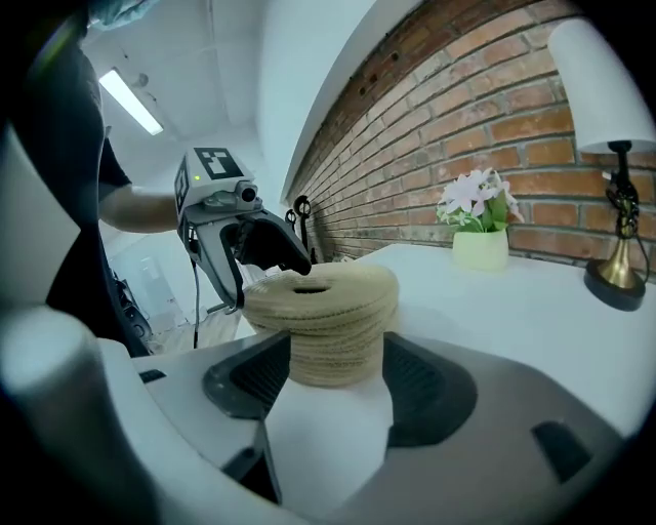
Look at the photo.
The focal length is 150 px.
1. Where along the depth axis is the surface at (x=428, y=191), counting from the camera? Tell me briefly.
About 40.2 cm.
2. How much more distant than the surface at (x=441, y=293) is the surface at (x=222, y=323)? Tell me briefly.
Estimated 184.0 cm.
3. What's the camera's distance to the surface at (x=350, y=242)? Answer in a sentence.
I'd estimate 101.1 cm.
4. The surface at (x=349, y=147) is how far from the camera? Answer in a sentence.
The surface at (x=349, y=147) sits about 64.6 cm away.
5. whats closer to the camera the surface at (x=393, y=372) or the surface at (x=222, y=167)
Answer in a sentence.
The surface at (x=393, y=372) is nearer the lens.
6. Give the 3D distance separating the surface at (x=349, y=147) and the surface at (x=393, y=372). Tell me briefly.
~83.1 cm
